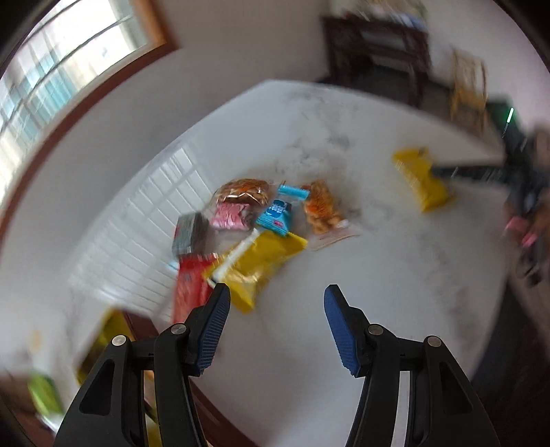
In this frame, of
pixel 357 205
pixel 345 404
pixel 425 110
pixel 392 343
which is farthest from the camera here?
pixel 425 110

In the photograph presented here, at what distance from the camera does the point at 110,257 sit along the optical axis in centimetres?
30.7

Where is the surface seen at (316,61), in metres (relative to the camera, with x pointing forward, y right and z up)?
(1.437, 0.374, 1.558)

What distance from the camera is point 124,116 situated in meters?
0.683

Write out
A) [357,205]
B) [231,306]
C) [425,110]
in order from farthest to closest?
[425,110] → [357,205] → [231,306]

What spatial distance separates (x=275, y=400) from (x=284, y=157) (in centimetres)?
32.6

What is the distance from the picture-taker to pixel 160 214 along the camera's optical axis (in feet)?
1.064

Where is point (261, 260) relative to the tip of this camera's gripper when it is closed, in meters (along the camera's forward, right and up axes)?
(0.085, -0.014, 0.006)

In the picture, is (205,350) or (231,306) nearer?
(205,350)

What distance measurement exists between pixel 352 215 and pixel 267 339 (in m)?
0.169

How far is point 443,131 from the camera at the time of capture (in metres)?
0.291

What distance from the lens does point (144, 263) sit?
278 millimetres

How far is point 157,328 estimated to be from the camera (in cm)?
22.0

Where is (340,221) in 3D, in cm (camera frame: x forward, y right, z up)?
(21.9, 7.0, 1.2)

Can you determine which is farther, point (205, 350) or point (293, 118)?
point (293, 118)

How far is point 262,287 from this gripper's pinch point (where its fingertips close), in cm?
8.2

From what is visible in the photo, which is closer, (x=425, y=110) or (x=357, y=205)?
(x=357, y=205)

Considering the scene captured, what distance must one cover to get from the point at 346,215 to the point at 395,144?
178 millimetres

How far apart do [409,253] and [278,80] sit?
0.604 m

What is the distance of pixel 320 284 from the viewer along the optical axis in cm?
20.9

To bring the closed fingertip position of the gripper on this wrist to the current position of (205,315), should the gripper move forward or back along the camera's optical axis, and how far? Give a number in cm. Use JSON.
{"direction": "back", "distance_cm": 4.5}

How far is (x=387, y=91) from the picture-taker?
154.4 centimetres

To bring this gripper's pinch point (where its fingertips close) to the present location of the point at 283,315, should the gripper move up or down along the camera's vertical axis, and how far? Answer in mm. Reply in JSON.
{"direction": "down", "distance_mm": 49}

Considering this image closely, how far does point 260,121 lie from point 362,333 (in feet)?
1.417

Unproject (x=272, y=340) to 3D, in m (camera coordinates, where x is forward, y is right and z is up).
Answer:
(0.190, -0.003, -0.106)

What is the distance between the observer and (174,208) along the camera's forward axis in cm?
32.0

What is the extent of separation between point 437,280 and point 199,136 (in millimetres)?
515
